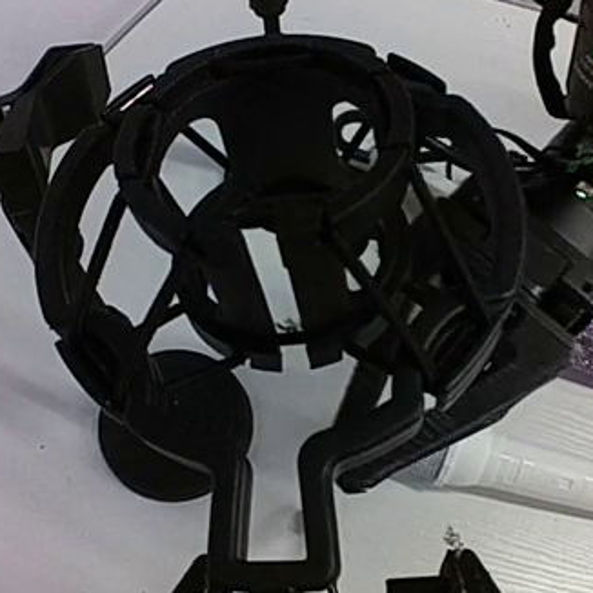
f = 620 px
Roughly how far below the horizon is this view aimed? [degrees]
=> 58
